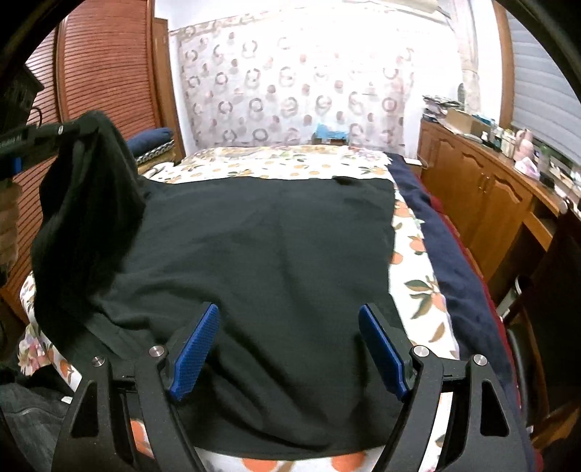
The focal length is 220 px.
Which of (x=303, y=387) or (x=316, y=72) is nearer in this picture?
(x=303, y=387)

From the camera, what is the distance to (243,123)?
2038 millimetres

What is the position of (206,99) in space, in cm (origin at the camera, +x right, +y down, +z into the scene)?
(-86.3, -154.5, 187.1)

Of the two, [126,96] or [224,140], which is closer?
[126,96]

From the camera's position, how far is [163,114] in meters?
1.176

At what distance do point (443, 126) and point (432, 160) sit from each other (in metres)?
0.349

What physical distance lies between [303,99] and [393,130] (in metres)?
0.908

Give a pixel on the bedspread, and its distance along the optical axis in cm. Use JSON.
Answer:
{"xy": [414, 251], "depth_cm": 20.6}

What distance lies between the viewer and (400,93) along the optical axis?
5.137ft

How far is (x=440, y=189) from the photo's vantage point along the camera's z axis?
1.524m

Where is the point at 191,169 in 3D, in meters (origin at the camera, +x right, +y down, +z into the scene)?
(-0.226, -0.180, 0.463)

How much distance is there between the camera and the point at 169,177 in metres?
0.441

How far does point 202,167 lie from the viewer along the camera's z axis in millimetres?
466

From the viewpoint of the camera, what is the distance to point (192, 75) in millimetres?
1682

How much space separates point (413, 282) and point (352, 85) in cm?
218.1

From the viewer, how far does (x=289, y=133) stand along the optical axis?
2.068m

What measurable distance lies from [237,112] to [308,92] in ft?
2.422

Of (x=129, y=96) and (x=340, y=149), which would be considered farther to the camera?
(x=340, y=149)
